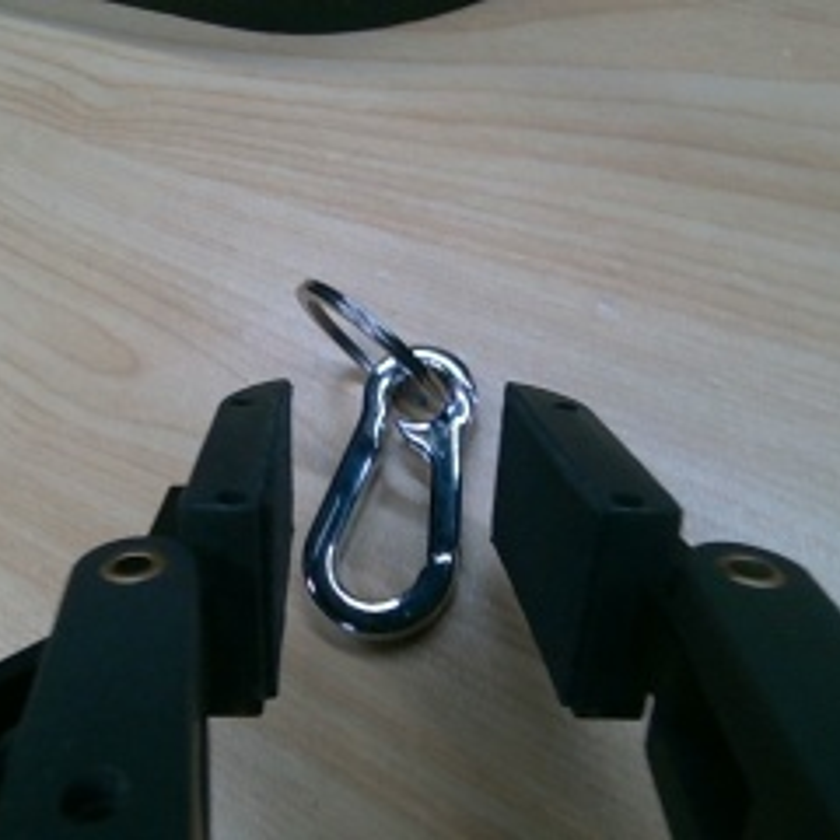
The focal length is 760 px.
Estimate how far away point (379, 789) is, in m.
0.10
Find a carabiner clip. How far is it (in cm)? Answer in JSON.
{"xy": [376, 621], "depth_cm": 11.1}
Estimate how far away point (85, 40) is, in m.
0.20
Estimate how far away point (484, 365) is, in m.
0.13
